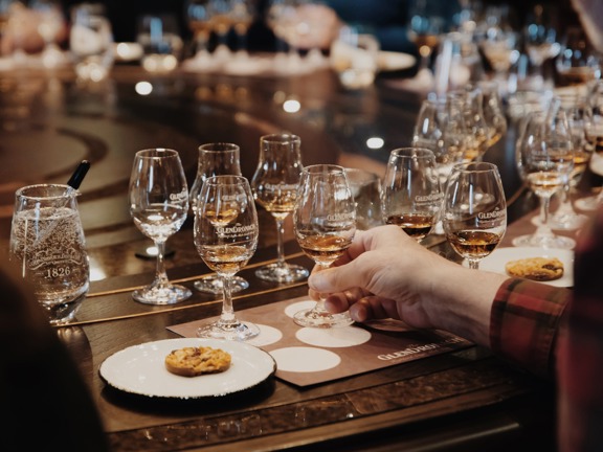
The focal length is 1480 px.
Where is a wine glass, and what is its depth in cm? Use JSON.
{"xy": [227, 246], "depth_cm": 137.9}
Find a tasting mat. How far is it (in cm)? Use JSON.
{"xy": [333, 344], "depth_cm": 135.5}
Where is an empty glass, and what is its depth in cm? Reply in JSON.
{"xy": [159, 215], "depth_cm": 151.3}
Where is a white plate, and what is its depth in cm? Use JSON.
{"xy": [173, 386], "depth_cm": 123.9}
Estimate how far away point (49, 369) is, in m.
0.961
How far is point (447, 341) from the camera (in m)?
1.365
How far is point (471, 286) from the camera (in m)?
1.346
